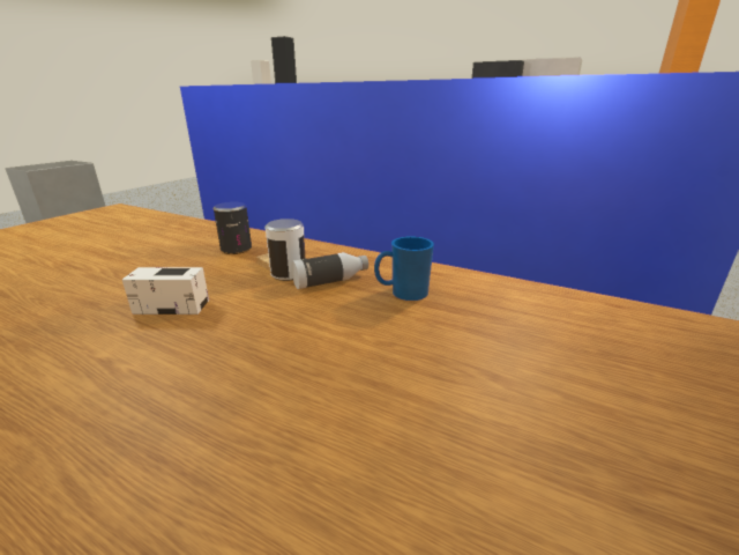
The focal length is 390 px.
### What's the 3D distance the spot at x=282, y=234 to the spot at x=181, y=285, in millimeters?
199 mm.

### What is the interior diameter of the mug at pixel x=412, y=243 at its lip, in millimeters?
66 mm.

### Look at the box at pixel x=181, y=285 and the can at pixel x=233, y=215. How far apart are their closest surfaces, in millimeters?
229 mm.

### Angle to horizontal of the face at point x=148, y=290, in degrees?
90°.

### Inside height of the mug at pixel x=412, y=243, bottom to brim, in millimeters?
91 mm.

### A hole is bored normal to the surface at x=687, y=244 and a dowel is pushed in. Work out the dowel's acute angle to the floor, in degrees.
0°.

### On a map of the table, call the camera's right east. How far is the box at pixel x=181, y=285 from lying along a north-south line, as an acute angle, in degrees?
90°.

